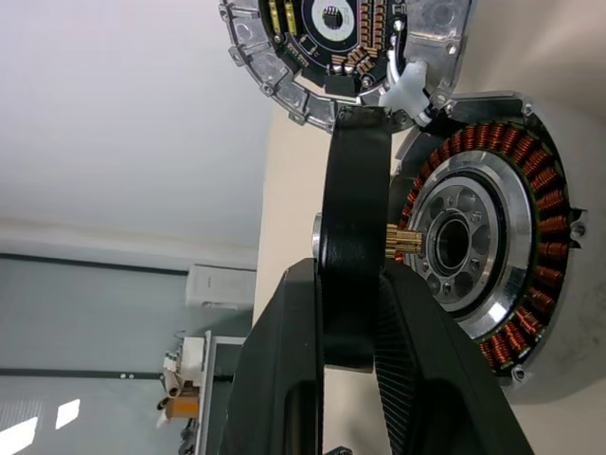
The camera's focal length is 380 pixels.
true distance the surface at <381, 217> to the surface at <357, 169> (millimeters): 13
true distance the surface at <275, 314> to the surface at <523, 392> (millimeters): 68
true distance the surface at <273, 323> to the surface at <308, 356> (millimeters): 11
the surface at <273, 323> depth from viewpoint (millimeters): 69
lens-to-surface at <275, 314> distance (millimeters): 71
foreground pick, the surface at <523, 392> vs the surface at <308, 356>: surface at <308, 356>
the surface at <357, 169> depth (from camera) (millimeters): 90
